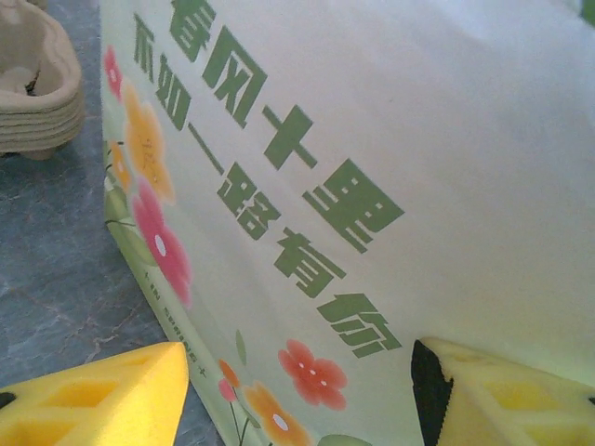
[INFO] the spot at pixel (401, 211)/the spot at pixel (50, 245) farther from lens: The spot at pixel (50, 245).
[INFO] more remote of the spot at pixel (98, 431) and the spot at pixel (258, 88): The spot at pixel (258, 88).
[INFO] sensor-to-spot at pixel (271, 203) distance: 11 centimetres.
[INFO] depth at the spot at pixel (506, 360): 8 centimetres.
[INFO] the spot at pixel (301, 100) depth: 8 centimetres.
